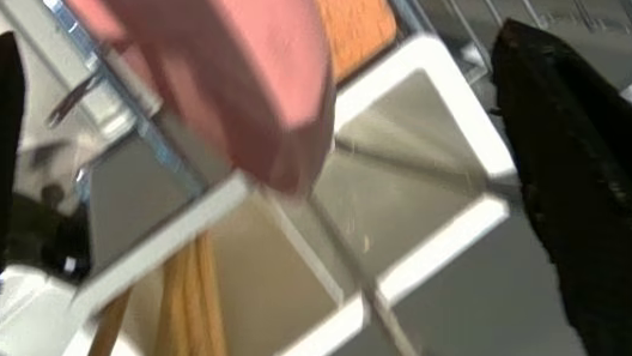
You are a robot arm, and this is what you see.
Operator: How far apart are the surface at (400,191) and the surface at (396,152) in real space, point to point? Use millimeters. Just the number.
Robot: 17
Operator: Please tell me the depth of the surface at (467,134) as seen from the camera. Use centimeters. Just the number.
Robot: 28.8
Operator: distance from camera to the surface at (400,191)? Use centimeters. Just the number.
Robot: 31.4
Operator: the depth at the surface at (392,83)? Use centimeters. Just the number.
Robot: 27.5
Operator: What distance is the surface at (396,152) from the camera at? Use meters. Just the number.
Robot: 0.321
